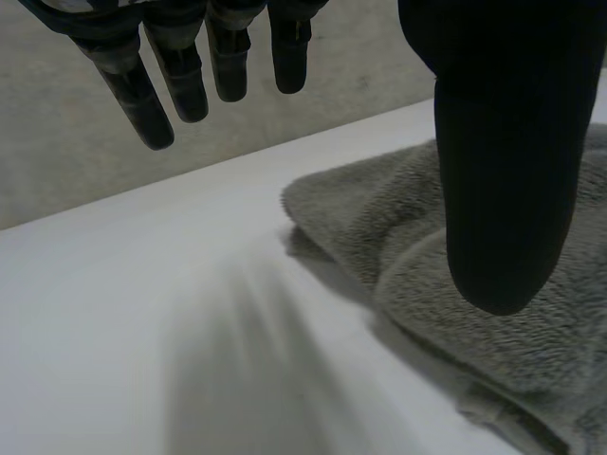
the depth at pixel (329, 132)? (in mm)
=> 726 millimetres
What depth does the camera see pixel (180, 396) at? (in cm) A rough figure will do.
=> 22 centimetres
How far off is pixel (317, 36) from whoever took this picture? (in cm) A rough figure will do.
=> 68 centimetres
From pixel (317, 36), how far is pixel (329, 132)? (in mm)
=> 173 millimetres
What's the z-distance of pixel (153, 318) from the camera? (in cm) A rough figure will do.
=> 29 centimetres
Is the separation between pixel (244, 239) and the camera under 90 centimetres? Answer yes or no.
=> Yes
